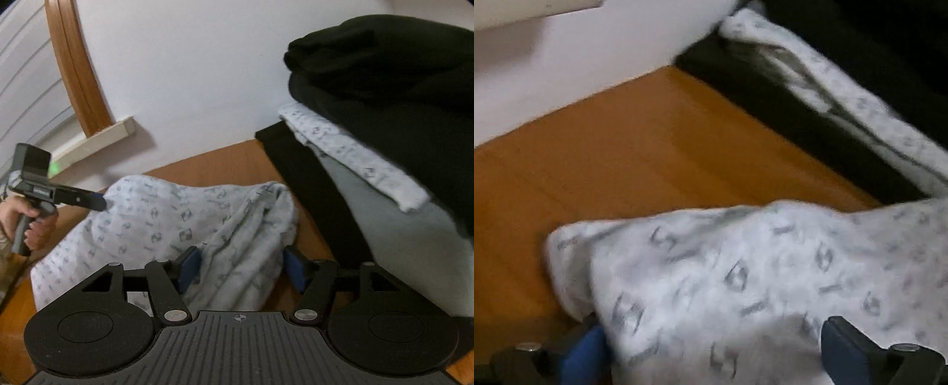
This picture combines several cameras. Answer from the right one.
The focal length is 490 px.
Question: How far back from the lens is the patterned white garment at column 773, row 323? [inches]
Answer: I'd estimate 5.8 inches.

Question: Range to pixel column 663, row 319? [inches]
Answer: Close to 5.3 inches.

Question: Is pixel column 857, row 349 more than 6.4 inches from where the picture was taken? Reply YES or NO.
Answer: NO.

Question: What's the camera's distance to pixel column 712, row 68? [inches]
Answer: Pixel column 712, row 68 sits about 14.4 inches away.

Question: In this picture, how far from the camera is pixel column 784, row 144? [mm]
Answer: About 356 millimeters.

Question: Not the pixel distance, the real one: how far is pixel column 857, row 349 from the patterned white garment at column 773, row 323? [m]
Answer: I'd say 0.039 meters.

